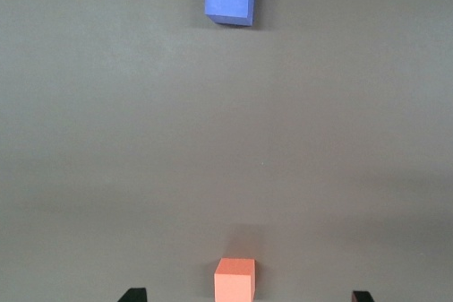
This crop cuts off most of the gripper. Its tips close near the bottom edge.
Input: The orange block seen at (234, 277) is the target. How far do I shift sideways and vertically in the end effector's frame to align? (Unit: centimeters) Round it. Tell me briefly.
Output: Move 5 cm to the left and 16 cm down.
